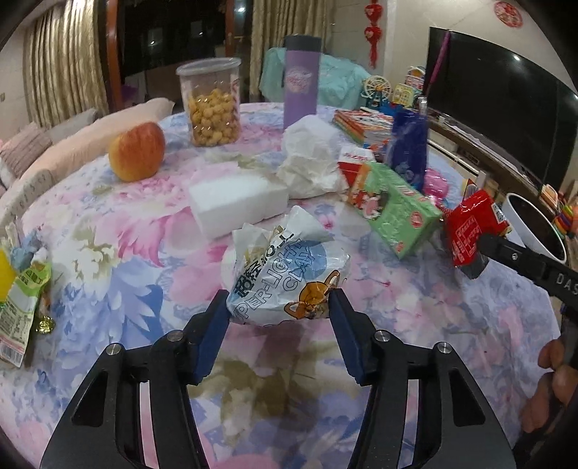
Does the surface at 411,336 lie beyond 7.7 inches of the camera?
no
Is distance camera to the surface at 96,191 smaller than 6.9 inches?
no
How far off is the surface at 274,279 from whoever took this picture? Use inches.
4.2
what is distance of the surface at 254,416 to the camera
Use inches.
3.6
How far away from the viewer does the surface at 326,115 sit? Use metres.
0.487
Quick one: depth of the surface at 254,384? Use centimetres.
10.4
